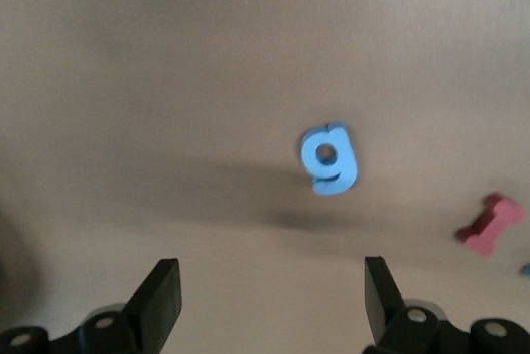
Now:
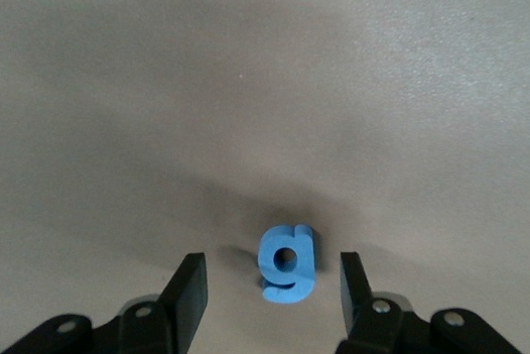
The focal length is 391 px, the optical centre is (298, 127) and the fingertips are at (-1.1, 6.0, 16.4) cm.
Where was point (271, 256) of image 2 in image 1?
[313, 154]
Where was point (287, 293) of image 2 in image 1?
[334, 184]
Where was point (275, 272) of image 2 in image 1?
[320, 168]
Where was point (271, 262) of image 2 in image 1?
[314, 159]
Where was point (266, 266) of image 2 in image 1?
[311, 164]
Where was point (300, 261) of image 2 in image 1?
[340, 153]
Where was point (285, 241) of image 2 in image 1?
[322, 138]
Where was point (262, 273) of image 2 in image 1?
[309, 171]
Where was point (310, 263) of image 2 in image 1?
[350, 152]
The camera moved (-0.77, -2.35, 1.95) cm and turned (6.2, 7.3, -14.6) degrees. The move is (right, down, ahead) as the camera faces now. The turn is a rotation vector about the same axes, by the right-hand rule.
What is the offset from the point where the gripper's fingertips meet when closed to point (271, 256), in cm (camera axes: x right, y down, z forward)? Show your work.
Match in image 1: (313, 154)
Lens distortion: small
Without the rotation = (313, 154) rotated by (-6.2, -7.3, 14.6) degrees = (251, 193)
Disparity in y = 193 - 256 = -63 px
Pixels from centre = 193 - 127 = 66 px
Depth = (focal length * move down - pixels from centre * move ahead) / disparity = (391 * (-2.35) - 66 * 1.95) / (-63) = (-918.85 - 128.7) / (-63) = -1047.55 / (-63) = 16.6 cm
Right of the camera = (x - centre x) * depth / focal length = (271 - 298) * 16.6 / 391 = -1.1 cm
Down from the camera = (y - centre y) * depth / focal length = (256 - 127) * 16.6 / 391 = 5.5 cm
Offset = (right, down, depth) - fingertips = (-1.1, 5.5, 16.6) - (-1.1, 6.0, 16.4) = (0.0, -0.5, 0.2) cm
Between the fingers? yes
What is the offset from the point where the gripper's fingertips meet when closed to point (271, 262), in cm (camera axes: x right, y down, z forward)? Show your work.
Match in image 1: (314, 159)
Lens distortion: small
Without the rotation = (314, 159) rotated by (-6.2, -7.3, 14.6) degrees = (250, 199)
Disparity in y = 199 - 262 = -63 px
Pixels from centre = 199 - 127 = 72 px
Depth = (focal length * move down - pixels from centre * move ahead) / disparity = (391 * (-2.35) - 72 * 1.95) / (-63) = (-918.85 - 140.4) / (-63) = -1059.25 / (-63) = 16.8 cm
Right of the camera = (x - centre x) * depth / focal length = (271 - 298) * 16.8 / 391 = -1.2 cm
Down from the camera = (y - centre y) * depth / focal length = (262 - 127) * 16.8 / 391 = 5.8 cm
Offset = (right, down, depth) - fingertips = (-1.2, 5.8, 16.8) - (-1.1, 6.0, 16.4) = (-0.1, -0.2, 0.4) cm
Between the fingers? yes
